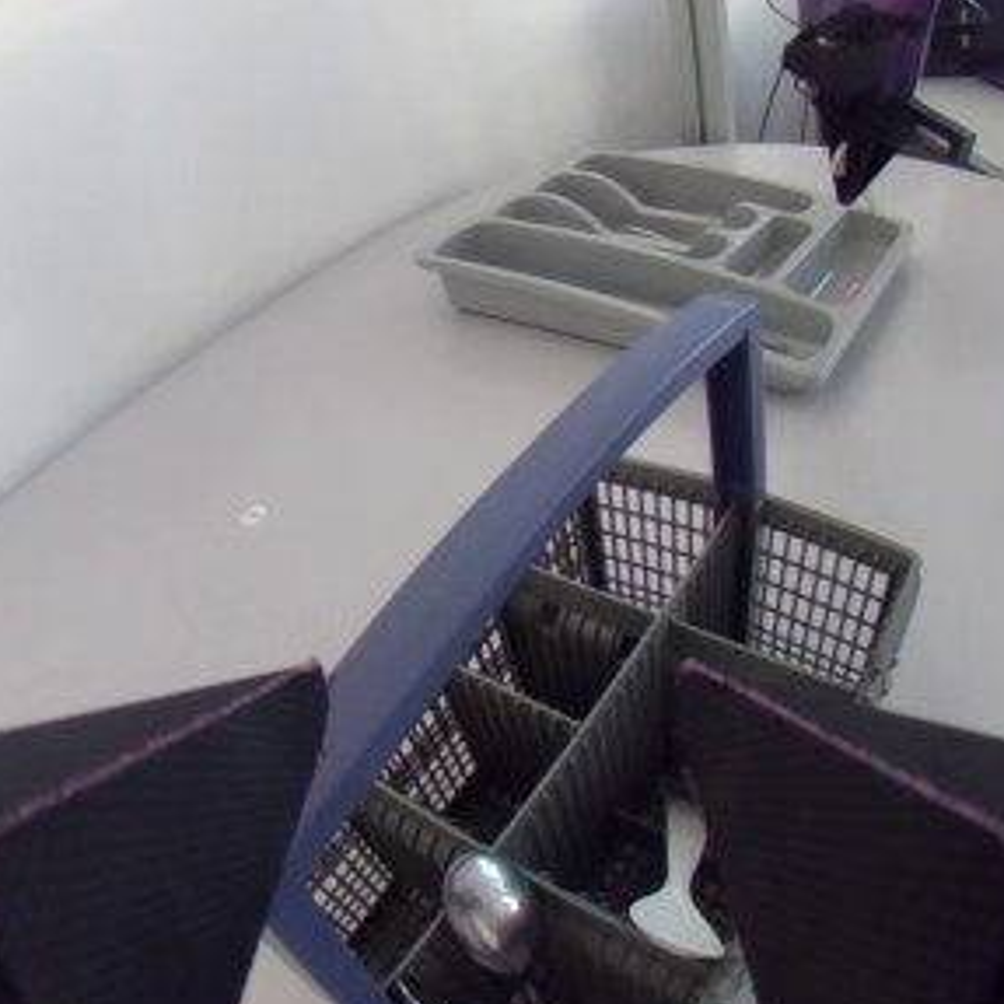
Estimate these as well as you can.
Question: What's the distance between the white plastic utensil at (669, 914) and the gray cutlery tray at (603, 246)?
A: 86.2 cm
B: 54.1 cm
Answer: B

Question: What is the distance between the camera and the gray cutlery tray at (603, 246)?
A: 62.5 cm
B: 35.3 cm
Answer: A

